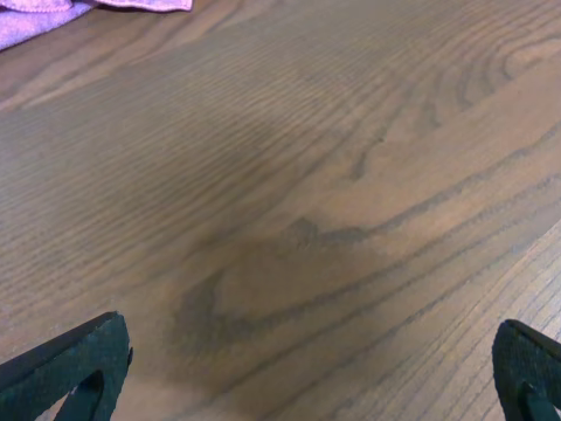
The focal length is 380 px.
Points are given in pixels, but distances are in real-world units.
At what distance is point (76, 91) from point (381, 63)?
0.737ft

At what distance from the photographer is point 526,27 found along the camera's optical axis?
12.26 inches

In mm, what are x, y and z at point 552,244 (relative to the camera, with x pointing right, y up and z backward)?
(162, -21, -213)

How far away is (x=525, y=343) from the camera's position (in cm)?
7.8

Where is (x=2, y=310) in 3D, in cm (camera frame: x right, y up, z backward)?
(-14.0, -5.0, -20.1)

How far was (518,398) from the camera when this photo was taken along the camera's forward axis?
0.08 metres

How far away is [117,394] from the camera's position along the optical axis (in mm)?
95

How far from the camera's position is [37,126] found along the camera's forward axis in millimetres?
261

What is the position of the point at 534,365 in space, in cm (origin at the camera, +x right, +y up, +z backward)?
(5.3, -3.2, -7.5)

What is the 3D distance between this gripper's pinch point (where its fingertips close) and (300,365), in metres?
0.10

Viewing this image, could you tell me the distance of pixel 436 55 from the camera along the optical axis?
0.964 ft

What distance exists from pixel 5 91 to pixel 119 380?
0.27 m

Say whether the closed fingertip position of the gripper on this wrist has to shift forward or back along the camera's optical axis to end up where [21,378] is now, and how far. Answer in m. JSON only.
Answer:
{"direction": "back", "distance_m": 0.029}

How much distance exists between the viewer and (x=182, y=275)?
8.19 inches

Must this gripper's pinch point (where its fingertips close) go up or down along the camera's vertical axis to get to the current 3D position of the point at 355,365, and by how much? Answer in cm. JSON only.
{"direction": "down", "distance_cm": 4.2}

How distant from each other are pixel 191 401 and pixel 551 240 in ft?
0.71

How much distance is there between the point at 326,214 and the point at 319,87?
107 mm

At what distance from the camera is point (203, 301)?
0.20 m

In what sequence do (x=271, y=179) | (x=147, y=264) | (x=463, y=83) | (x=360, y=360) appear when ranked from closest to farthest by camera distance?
(x=360, y=360) < (x=147, y=264) < (x=271, y=179) < (x=463, y=83)

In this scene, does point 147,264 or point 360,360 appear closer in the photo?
point 360,360

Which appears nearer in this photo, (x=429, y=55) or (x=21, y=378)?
(x=21, y=378)

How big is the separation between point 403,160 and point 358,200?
0.148ft

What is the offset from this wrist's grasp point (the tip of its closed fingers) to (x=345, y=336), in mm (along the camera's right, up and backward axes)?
(26, -29, -96)

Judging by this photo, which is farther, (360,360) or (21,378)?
(360,360)

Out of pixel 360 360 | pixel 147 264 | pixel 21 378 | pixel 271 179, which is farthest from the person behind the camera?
pixel 271 179

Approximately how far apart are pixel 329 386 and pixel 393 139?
6.28 inches

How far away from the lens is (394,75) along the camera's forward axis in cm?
28.3
